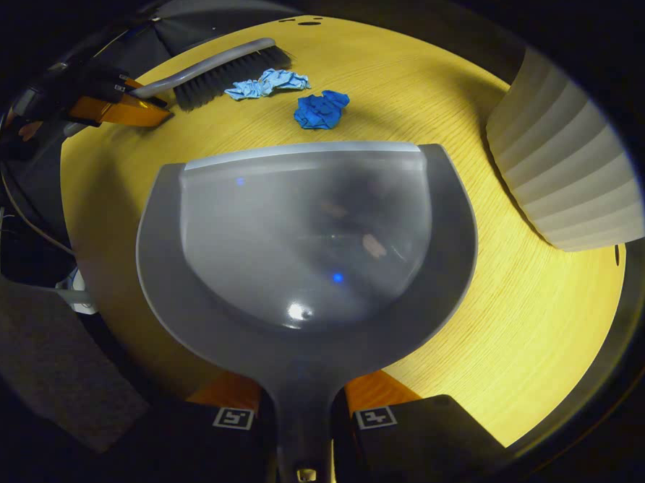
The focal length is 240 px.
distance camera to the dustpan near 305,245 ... 6.0 inches
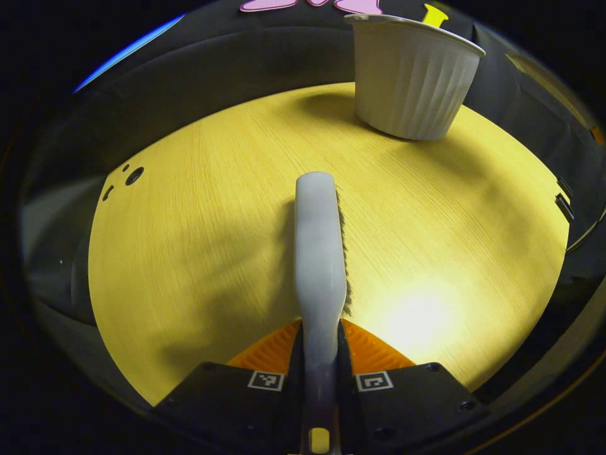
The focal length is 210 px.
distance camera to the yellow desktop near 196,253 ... 6.2 inches
